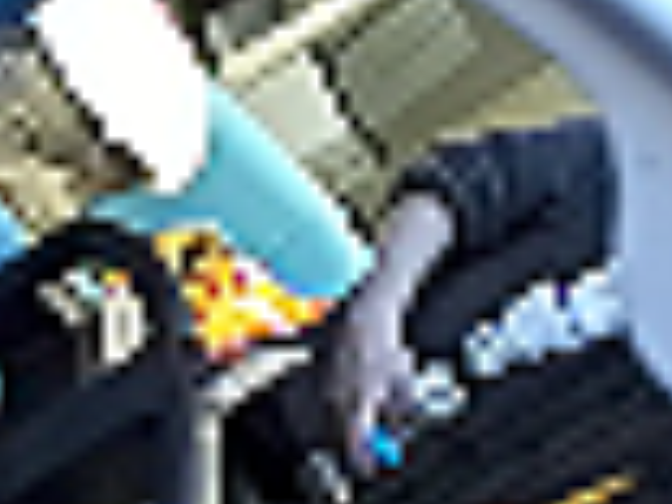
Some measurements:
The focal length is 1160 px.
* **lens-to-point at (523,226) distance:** 116.7 cm.
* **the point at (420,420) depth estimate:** 115.2 cm.
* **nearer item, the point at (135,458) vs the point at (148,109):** The point at (135,458).
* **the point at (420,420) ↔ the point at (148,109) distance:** 107.4 cm.
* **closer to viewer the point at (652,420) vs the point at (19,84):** The point at (652,420).
